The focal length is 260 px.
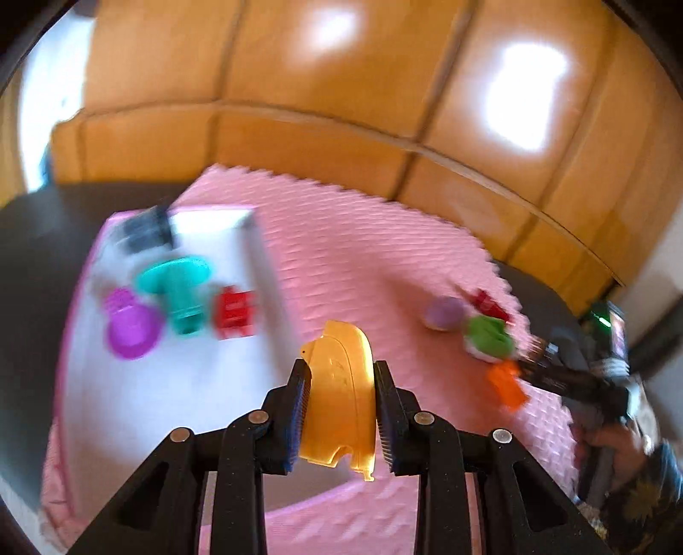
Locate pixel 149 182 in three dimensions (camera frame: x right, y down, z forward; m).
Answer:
(-0.381, -0.231, 0.384)

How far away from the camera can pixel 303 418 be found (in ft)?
0.306

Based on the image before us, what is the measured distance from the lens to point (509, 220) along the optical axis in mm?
536

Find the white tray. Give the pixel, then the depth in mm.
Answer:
(179, 384), 156 mm

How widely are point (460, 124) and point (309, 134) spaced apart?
288 millimetres

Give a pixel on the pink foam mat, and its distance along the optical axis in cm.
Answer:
(367, 265), 33.0 cm

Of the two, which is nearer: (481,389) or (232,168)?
(481,389)

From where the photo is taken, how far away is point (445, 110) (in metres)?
0.363

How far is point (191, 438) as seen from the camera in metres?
0.062

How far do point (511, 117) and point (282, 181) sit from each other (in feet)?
1.583

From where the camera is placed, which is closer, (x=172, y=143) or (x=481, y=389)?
(x=481, y=389)

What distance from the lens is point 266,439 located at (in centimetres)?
6.8

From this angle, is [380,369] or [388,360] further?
[388,360]

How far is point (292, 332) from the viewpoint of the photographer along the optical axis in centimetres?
19.9

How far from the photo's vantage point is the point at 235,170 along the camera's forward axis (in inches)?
16.28

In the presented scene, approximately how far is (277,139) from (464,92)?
36.1 cm

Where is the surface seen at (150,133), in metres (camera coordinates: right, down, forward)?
(-0.376, -0.325, 0.339)

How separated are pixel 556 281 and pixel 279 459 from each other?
3.307 feet

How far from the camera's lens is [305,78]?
1.055 ft
